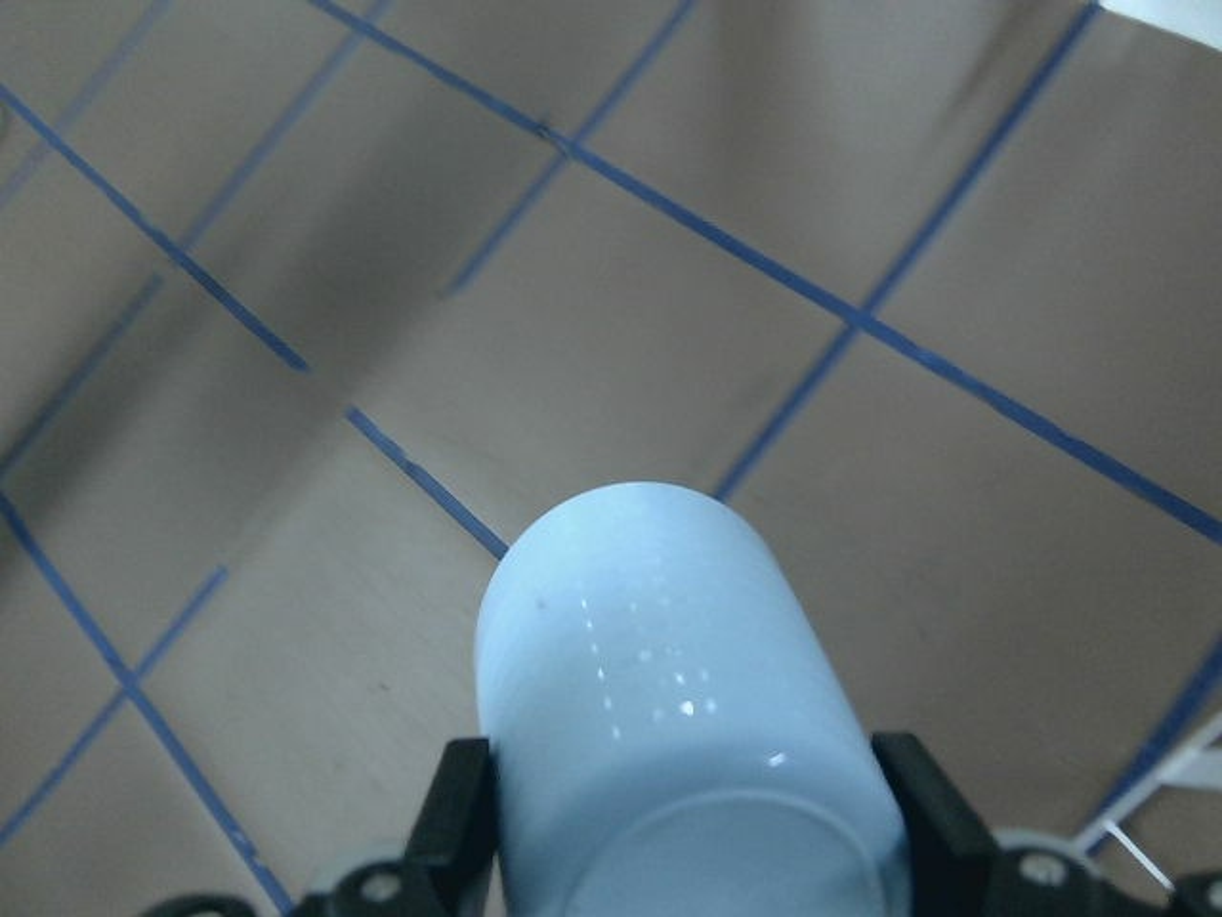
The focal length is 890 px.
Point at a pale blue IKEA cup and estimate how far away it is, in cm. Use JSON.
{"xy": [690, 772], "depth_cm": 12.0}
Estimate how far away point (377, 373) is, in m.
0.66
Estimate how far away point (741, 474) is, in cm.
53.5
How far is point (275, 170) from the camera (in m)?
0.76
